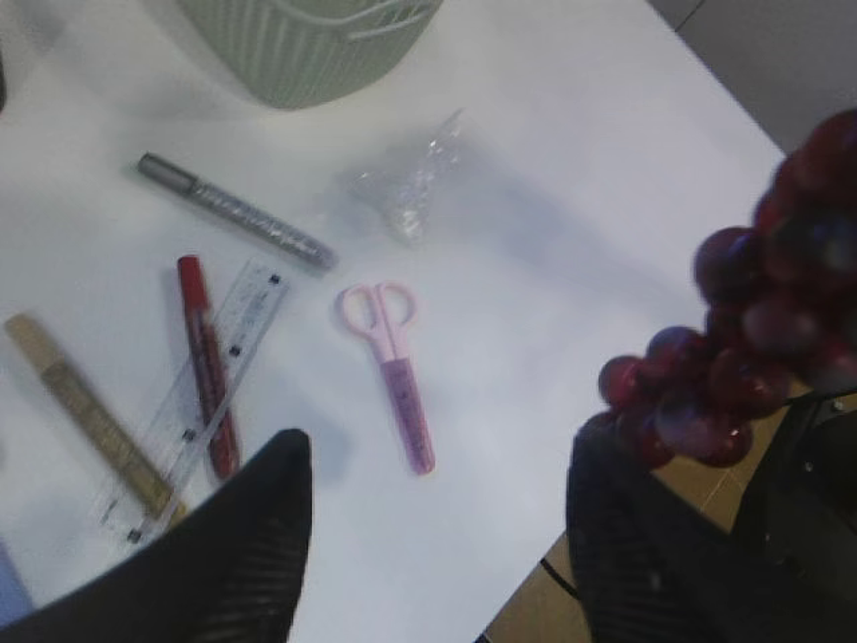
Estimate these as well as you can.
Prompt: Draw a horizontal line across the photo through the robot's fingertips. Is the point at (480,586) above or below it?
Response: The point at (480,586) appears below the robot's fingertips in the photo.

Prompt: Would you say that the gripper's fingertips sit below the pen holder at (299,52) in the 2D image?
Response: Yes.

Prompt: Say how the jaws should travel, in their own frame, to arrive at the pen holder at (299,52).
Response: Shift 0.083 meters to the left, 0.068 meters up and 0.326 meters forward.

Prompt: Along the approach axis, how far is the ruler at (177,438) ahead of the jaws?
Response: The ruler at (177,438) is 0.182 meters ahead.

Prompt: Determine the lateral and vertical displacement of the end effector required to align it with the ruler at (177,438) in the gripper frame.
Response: In the tool frame, pointing the fingers straight at the ruler at (177,438) calls for a shift of 0.129 meters to the left and 0.111 meters down.

